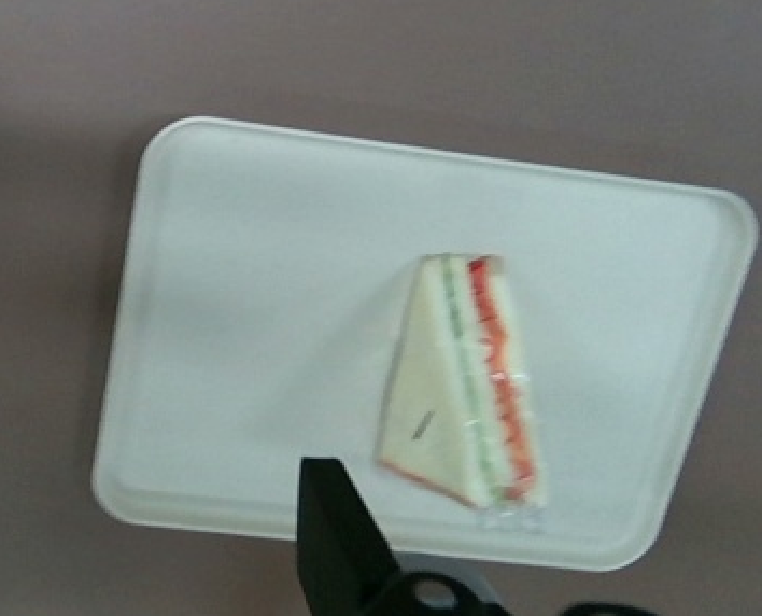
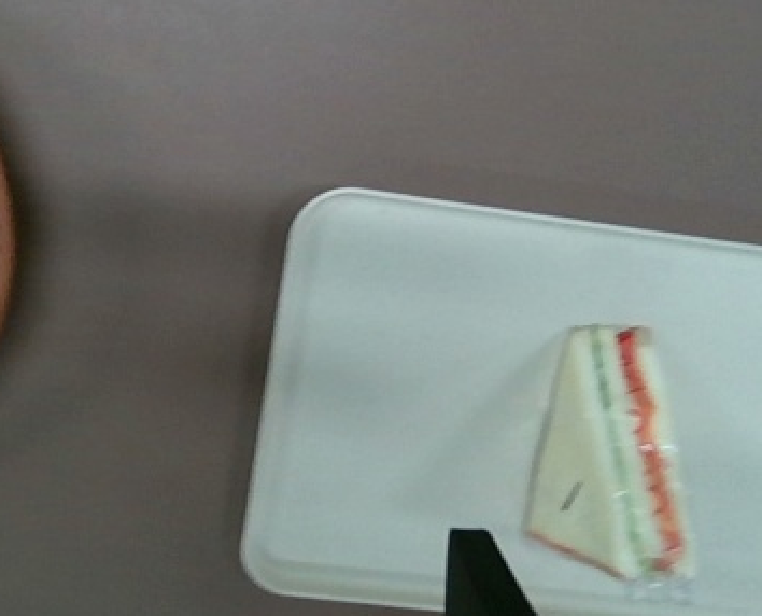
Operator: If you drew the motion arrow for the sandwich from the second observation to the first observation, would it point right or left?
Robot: left
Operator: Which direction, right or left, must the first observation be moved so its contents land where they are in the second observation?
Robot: right
